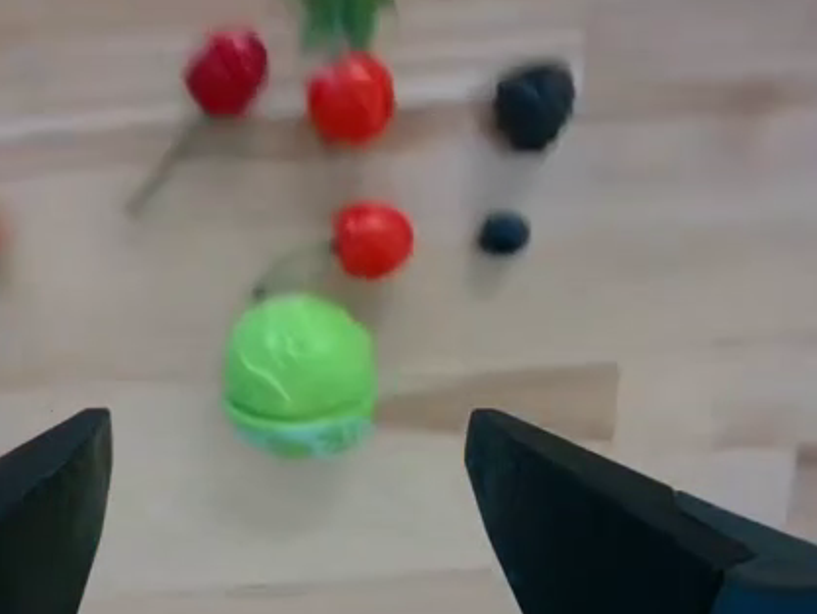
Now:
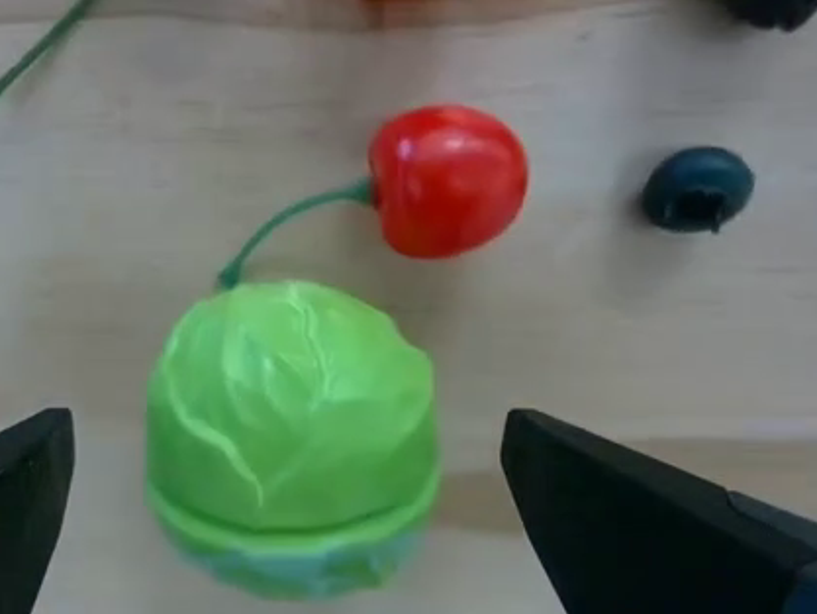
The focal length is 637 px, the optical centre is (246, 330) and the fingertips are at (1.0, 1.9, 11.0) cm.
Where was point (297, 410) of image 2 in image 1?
[302, 359]
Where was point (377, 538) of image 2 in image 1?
[344, 420]
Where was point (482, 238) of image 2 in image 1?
[393, 267]
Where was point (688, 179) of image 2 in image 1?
[494, 232]
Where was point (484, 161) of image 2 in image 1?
[391, 228]
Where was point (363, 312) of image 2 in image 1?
[332, 309]
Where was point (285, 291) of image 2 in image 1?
[291, 299]
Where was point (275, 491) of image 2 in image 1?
[294, 397]
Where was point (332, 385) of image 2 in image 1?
[318, 346]
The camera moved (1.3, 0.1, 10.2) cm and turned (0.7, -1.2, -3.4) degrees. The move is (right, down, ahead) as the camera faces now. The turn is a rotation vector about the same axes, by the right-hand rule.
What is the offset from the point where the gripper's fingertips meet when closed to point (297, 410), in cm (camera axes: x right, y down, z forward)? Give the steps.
In image 1: (302, 359)
Lens distortion: small
Corrected for the turn = (302, 359) rotated by (-0.7, 1.2, 3.4) degrees = (313, 371)
Shift in y = 371 - 410 = -39 px
Pixels from centre = 371 - 330 = 41 px
Depth = (focal length · move down - pixels from centre · move ahead) / shift = (637 · 0.1 - 41 · 10.2) / (-39) = (63.7 - 418.2) / (-39) = -354.5 / (-39) = 9.1 cm
Right of the camera = (x - centre x) · depth / focal length = (297 - 246) · 9.1 / 637 = 0.7 cm
Down from the camera = (y - centre y) · depth / focal length = (410 - 330) · 9.1 / 637 = 1.1 cm
Offset = (right, down, depth) - fingertips = (0.7, 1.1, 9.1) - (1.0, 1.9, 11.0) = (-0.3, -0.8, -1.9) cm
Between the fingers? maybe
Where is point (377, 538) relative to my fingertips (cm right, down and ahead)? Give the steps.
In image 1: (344, 420)
Lens distortion: small
Corrected for the turn = (344, 420) rotated by (-0.7, 1.2, 3.4) degrees = (352, 434)
Shift in y = 434 - 538 = -104 px
Pixels from centre = 434 - 330 = 104 px
Depth = (focal length · move down - pixels from centre · move ahead) / shift = (637 · 0.1 - 104 · 10.2) / (-104) = (63.7 - 1060.8) / (-104) = -997.1 / (-104) = 9.6 cm
Right of the camera = (x - centre x) · depth / focal length = (377 - 246) · 9.6 / 637 = 2.0 cm
Down from the camera = (y - centre y) · depth / focal length = (538 - 330) · 9.6 / 637 = 3.1 cm
Offset = (right, down, depth) - fingertips = (2.0, 3.1, 9.6) - (1.0, 1.9, 11.0) = (1.0, 1.2, -1.4) cm
Between the fingers? yes
